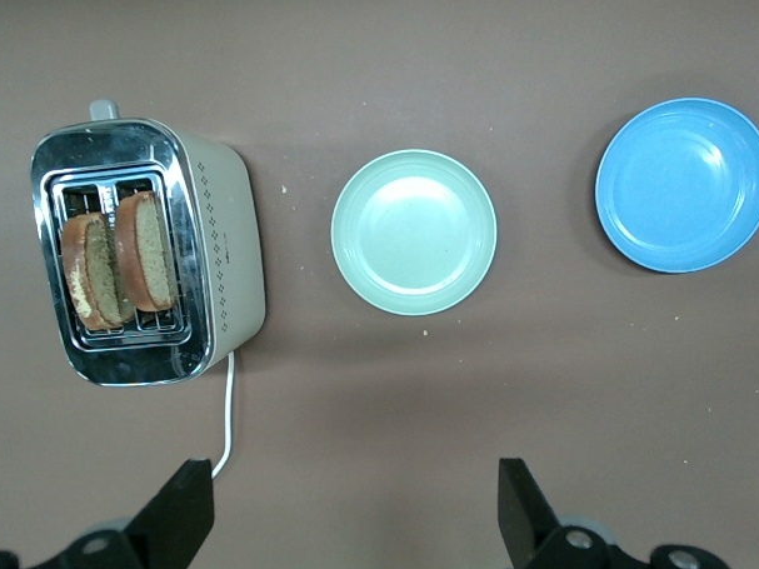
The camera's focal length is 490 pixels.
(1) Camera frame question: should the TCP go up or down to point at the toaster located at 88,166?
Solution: up
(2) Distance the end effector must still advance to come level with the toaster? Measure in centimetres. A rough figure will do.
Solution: 28
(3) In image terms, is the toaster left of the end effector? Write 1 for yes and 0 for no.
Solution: 1
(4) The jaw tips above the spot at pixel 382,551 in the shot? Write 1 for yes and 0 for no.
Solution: 1
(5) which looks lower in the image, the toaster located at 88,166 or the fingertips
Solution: the fingertips
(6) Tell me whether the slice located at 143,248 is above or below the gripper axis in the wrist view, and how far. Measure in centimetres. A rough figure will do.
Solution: up by 7
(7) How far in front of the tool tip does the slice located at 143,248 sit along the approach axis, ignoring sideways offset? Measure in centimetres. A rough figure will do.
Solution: 25
